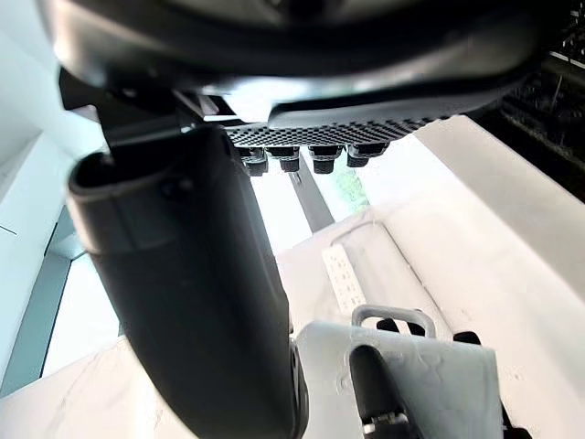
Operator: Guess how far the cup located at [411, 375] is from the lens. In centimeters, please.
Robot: Its depth is about 15.4 centimeters.
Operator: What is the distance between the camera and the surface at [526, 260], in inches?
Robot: Somewhere near 6.5 inches.
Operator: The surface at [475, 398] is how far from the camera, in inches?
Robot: About 5.6 inches from the camera.
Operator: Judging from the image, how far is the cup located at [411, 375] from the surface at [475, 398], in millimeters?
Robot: The distance is about 31 millimeters.
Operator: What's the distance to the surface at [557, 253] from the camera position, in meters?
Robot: Roughly 0.147 meters.
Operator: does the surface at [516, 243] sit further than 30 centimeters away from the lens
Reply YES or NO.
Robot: NO
